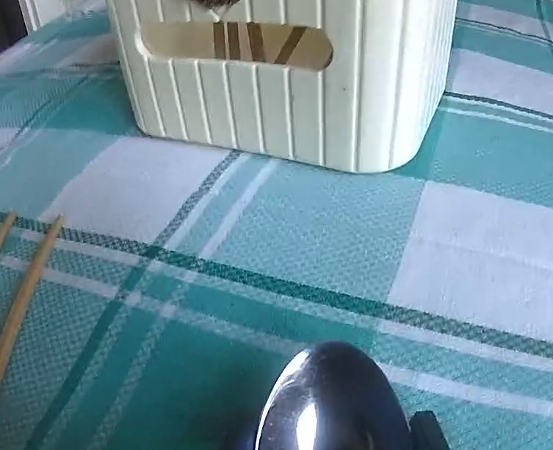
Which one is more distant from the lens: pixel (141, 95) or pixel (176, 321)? Pixel (141, 95)
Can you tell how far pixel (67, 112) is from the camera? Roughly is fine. 283 millimeters
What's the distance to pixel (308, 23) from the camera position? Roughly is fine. 157 millimeters
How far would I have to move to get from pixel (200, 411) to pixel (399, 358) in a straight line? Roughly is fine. 63 millimeters
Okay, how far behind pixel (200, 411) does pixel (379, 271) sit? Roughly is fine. 32 millimeters
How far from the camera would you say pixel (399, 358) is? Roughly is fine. 130 millimeters
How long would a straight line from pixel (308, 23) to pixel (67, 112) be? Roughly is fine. 199 millimeters
